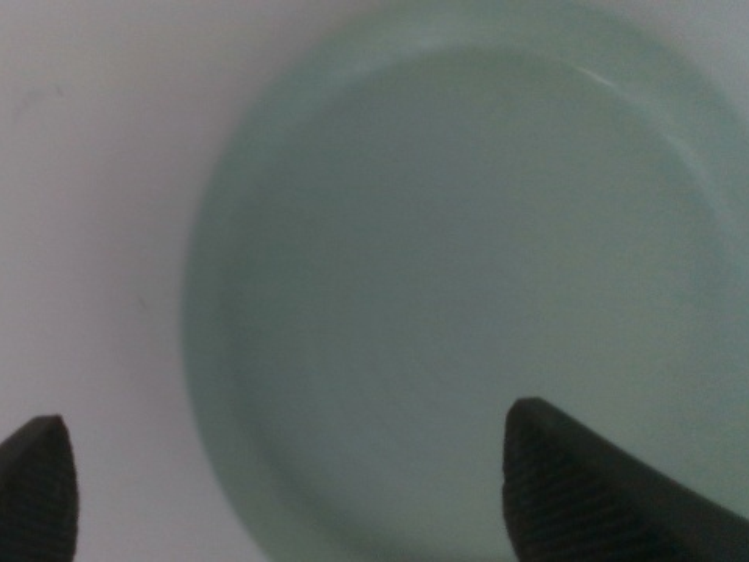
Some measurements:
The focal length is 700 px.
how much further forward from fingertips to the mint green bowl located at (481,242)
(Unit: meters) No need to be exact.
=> That'd be 0.10 m.
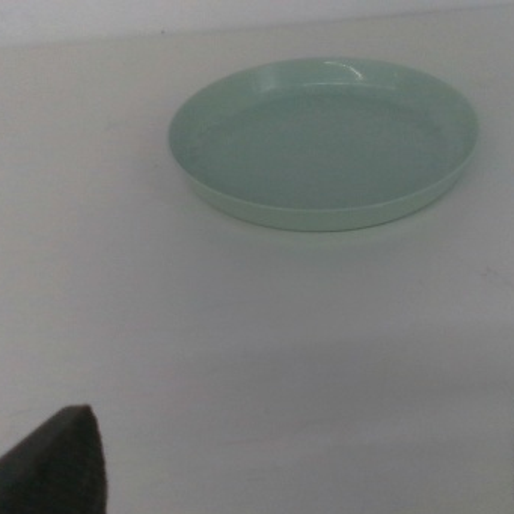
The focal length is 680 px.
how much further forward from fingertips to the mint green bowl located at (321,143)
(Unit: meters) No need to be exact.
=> That'd be 0.33 m.
